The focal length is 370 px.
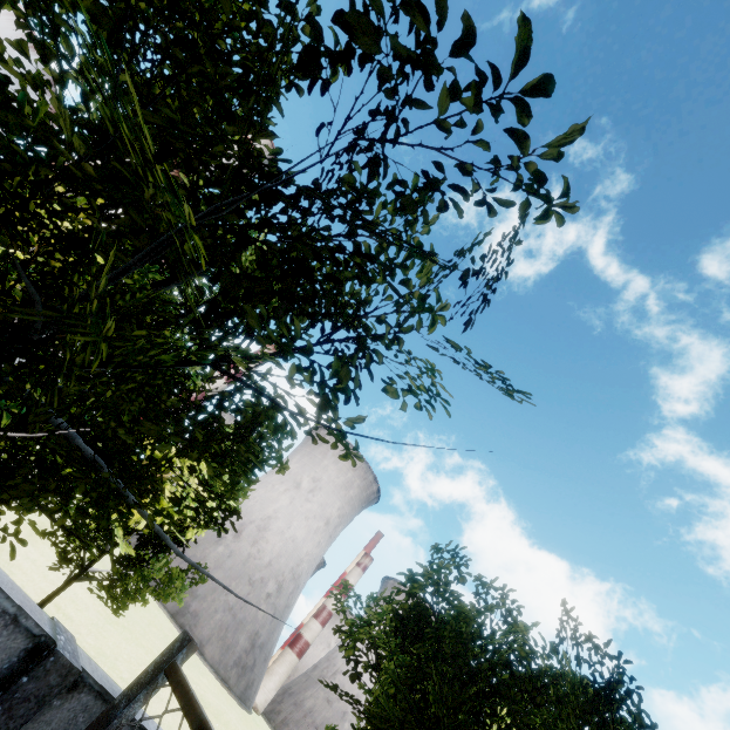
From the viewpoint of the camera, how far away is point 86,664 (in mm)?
1439

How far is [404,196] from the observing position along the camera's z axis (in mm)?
2977

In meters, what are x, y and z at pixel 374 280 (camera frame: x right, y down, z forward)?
(0.10, -0.91, 4.06)

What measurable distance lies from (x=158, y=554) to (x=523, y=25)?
1206 centimetres

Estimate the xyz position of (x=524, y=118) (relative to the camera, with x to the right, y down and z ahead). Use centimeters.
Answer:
(82, -127, 195)

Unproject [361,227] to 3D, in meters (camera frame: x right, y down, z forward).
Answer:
(-0.03, -1.19, 3.28)

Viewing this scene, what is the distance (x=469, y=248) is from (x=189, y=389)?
4343mm

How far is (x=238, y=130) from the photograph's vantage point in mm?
3885

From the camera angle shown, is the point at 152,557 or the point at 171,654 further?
the point at 152,557

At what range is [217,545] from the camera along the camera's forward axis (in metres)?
65.2

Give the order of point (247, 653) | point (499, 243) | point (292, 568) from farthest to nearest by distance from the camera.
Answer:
point (292, 568)
point (247, 653)
point (499, 243)

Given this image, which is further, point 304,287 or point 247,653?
point 247,653

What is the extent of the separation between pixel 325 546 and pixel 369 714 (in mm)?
76541

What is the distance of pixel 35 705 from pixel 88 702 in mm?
192

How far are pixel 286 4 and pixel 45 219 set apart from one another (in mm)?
2903

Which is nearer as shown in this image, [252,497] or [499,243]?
[499,243]

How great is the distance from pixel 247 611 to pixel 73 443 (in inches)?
2859

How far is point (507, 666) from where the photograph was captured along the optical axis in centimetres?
924

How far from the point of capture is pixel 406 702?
8.20m

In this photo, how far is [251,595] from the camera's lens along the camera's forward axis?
62.8 metres

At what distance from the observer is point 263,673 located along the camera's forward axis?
2537 inches

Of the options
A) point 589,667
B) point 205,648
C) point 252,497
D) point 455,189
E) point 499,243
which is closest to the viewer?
point 455,189

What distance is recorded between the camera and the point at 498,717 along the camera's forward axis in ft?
26.0
